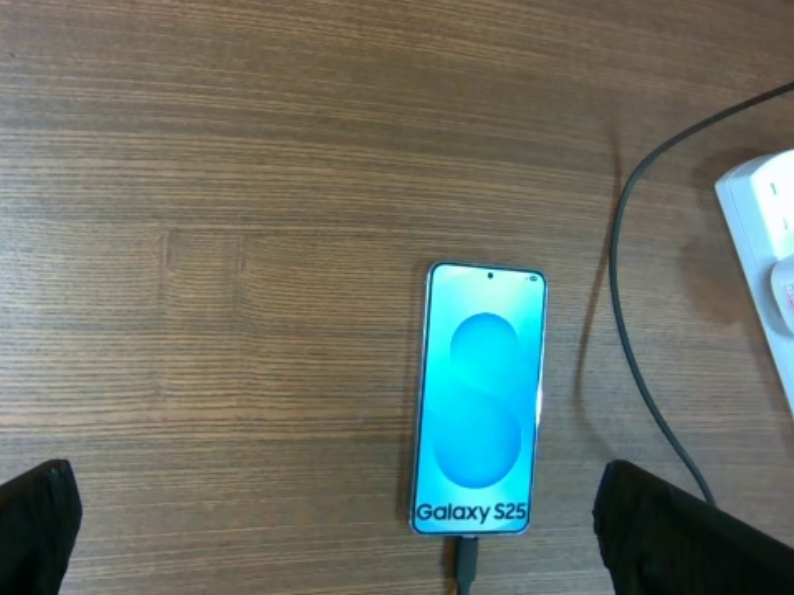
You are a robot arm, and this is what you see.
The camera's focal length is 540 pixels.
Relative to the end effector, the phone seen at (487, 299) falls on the right.
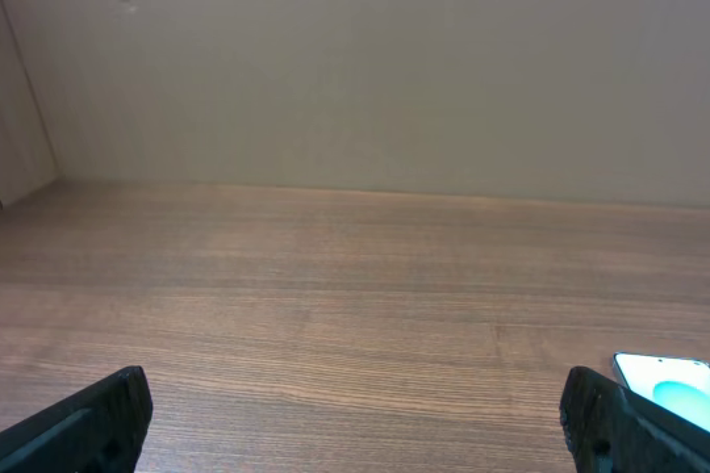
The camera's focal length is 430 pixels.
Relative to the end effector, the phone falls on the right.
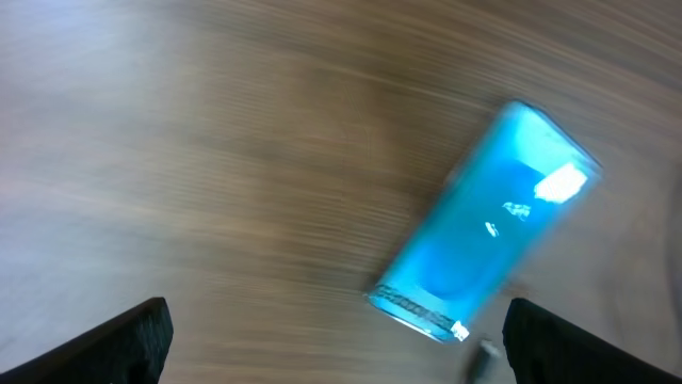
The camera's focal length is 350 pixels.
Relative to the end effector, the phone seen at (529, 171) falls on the right.
